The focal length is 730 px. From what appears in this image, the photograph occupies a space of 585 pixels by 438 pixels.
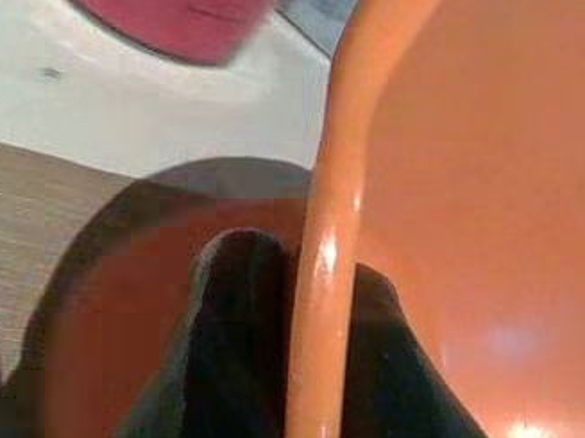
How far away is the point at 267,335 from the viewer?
7.3cm

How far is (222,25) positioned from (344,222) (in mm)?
245

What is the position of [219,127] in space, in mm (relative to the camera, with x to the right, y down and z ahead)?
(-31, -37, 297)

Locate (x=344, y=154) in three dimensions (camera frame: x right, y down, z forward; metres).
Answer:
(0.005, -0.006, 0.073)

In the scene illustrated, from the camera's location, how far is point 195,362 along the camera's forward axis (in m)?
0.066

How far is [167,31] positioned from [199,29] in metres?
0.013

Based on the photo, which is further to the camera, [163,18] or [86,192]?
[163,18]

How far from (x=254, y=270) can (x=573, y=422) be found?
169 mm

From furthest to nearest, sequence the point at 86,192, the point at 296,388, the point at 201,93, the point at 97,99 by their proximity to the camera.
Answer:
1. the point at 201,93
2. the point at 97,99
3. the point at 86,192
4. the point at 296,388

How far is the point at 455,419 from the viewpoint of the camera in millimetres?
67

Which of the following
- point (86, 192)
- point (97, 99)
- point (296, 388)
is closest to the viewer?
point (296, 388)

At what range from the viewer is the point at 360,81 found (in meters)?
0.078

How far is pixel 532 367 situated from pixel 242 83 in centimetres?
18.4

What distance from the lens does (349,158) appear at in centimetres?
7.3

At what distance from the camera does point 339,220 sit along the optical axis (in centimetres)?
7.0

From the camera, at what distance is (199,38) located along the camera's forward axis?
11.81 inches

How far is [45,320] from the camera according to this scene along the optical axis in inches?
7.11

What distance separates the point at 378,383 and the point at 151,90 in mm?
241

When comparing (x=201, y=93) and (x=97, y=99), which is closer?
(x=97, y=99)

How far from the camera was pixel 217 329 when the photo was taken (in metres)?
0.071

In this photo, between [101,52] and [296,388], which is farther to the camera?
[101,52]

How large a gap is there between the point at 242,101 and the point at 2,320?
0.576ft

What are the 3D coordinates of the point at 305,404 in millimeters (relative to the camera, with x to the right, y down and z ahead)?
(1, 16, 64)
